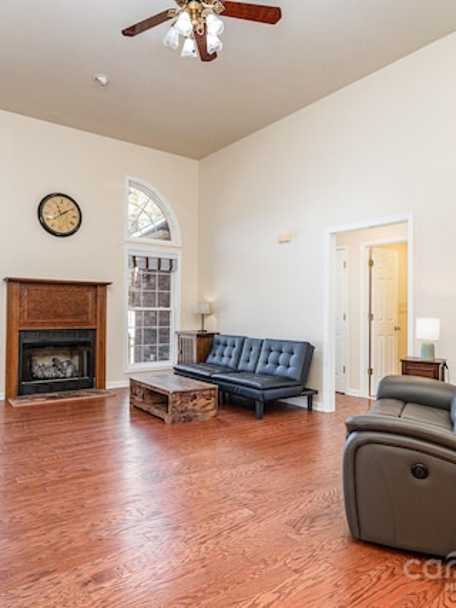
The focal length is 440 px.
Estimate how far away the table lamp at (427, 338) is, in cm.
384.6
